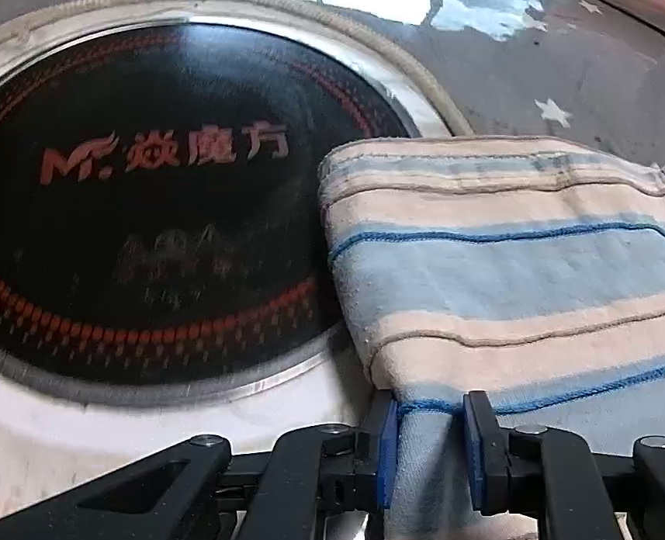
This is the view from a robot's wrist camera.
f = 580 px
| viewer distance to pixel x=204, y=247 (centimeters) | 21.5 |
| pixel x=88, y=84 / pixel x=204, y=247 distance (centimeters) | 12.9 |
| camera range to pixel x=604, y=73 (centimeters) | 34.7 |
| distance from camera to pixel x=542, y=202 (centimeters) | 20.5 |
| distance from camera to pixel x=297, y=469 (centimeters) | 8.9 |
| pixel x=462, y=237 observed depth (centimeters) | 18.8 |
